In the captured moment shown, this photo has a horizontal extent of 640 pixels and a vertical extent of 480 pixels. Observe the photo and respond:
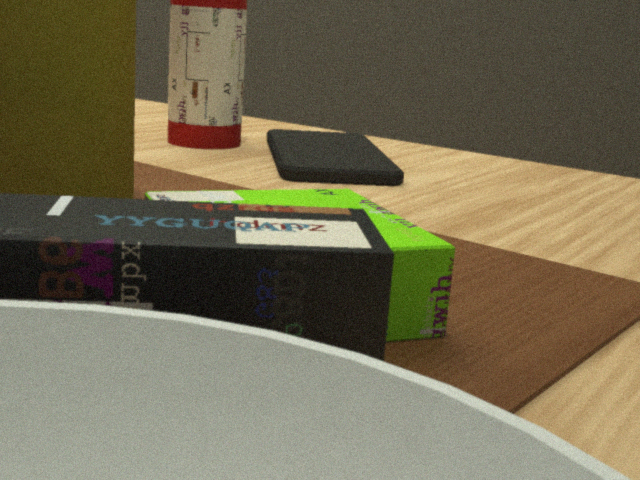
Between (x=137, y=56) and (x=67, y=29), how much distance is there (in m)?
2.746

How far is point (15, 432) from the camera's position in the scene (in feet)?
0.455

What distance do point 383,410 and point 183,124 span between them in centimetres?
43.5

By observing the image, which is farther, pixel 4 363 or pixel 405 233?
pixel 405 233

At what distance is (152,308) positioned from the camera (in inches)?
6.98

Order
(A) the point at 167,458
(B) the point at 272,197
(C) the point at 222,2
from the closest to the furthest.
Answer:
(A) the point at 167,458, (B) the point at 272,197, (C) the point at 222,2

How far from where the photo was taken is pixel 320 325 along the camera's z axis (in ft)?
0.598

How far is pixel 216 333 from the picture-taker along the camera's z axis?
0.143 meters

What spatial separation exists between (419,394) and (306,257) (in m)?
0.057

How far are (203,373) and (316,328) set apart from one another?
0.045m

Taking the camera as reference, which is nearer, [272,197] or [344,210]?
[344,210]

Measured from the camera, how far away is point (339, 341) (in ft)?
0.603

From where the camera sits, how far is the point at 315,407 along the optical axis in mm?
134

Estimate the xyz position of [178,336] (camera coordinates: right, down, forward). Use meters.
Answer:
(-0.024, 0.016, 0.145)

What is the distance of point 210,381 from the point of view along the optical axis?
141mm

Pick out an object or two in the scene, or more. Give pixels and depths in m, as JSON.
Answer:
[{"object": "phone", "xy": [331, 158], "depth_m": 0.495}]

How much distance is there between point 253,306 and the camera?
18.0 centimetres

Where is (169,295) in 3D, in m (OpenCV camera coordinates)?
(-0.031, 0.011, 0.177)
